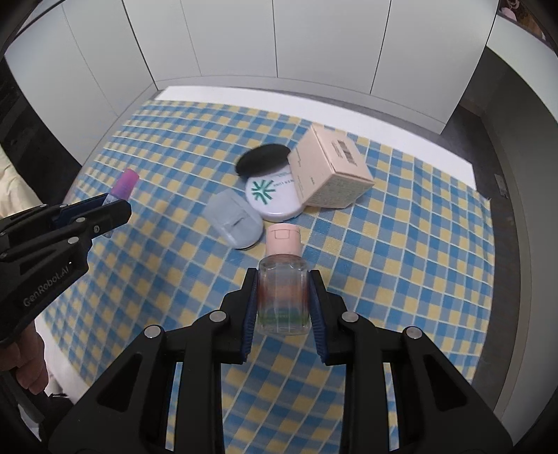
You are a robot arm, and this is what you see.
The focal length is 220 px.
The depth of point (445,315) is 147 mm.
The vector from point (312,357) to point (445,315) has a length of 133 mm.
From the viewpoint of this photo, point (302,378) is 140 mm away.
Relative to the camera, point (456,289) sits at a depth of 155 mm.
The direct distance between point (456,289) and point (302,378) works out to 168 mm.
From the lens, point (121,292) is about 171 mm away.
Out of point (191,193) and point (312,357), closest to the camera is point (312,357).
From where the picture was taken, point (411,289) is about 161 mm away.
